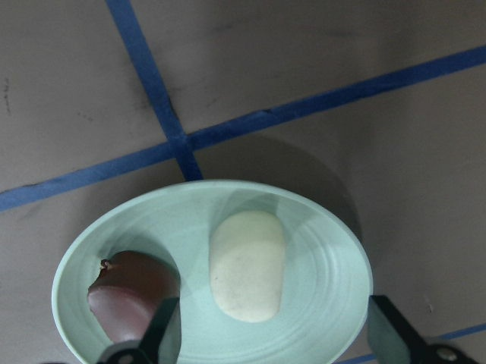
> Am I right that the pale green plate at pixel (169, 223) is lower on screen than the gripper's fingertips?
No.
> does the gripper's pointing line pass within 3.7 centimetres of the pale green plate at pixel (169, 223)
No.
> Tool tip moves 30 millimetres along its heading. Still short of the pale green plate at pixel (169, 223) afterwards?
Yes.
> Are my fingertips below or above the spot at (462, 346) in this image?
Above.
